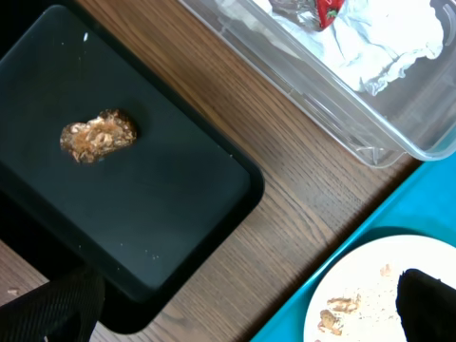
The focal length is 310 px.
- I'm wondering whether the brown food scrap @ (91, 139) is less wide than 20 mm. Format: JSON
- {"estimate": false}
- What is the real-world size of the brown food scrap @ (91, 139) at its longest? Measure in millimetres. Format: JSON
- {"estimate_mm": 65}
